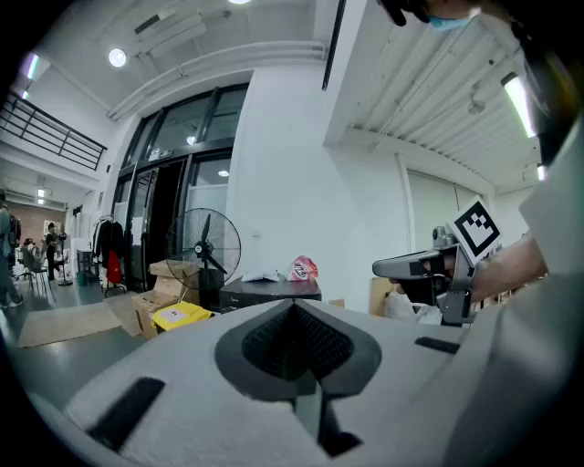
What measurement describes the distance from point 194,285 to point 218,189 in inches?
54.88

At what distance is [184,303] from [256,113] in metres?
2.593

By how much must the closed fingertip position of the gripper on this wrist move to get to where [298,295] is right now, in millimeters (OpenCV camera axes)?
(31, 290, 592)

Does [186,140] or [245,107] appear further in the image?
[186,140]

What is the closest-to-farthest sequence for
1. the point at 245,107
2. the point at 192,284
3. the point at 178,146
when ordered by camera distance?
the point at 192,284
the point at 245,107
the point at 178,146

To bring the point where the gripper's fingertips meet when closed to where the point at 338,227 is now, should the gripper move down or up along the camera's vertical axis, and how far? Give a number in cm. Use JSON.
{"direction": "up", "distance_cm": 10.8}

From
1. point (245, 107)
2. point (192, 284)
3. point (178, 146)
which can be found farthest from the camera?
point (178, 146)

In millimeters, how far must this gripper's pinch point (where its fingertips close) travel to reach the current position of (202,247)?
1329

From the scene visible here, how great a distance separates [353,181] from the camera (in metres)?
1.568

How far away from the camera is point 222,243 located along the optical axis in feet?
4.207

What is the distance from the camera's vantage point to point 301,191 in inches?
61.06

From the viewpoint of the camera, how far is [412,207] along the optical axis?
152.6cm

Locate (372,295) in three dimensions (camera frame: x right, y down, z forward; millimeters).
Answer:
(982, 772, 1441)

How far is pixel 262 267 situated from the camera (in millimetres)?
1478

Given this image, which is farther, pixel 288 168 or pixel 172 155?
pixel 172 155

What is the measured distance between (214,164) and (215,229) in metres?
1.461

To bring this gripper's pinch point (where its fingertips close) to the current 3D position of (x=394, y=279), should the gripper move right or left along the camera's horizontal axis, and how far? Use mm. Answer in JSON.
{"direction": "right", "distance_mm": 166}

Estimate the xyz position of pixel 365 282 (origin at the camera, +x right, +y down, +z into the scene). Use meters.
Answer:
(0.872, 0.591, 1.463)

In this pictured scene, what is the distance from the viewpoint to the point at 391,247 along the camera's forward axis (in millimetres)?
1505

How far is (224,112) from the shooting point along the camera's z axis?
217.5 cm

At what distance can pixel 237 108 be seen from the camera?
2165 mm

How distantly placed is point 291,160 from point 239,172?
0.663 m

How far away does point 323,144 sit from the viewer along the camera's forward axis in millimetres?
1610

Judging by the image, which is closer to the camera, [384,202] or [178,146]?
[384,202]

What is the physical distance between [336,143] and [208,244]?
6.406 ft

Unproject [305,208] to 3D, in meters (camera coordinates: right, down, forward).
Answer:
(0.154, -0.271, 1.533)

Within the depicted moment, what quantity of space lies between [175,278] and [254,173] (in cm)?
159.6
